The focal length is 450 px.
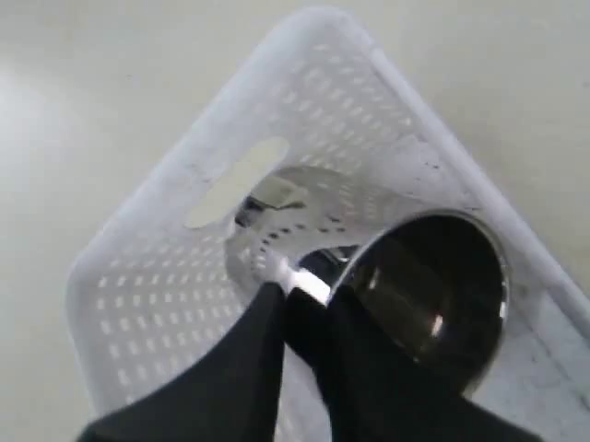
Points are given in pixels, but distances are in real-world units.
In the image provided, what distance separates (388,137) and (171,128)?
13.4 centimetres

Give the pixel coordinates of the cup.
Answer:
(424, 295)

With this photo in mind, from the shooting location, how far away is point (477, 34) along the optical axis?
0.18 meters

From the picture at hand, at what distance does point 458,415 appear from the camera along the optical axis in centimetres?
6.2

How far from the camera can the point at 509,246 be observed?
0.549 ft

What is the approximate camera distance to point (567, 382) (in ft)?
0.50

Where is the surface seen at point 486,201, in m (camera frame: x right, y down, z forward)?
(0.072, -0.001, 0.171)

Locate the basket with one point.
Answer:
(304, 102)

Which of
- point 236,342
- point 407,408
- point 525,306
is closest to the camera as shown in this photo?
point 407,408

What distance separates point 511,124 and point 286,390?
149 mm

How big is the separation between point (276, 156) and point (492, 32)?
0.348ft

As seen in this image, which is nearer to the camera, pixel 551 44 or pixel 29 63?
pixel 551 44

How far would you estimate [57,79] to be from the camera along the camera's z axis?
34.0cm

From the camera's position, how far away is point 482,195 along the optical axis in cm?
17.2

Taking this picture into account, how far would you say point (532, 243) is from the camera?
162 mm

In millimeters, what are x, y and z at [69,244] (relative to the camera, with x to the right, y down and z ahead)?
(-154, 29, 315)

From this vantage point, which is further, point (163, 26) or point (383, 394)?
point (163, 26)

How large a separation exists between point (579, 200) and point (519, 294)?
0.04 m

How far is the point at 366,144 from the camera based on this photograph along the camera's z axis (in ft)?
0.66
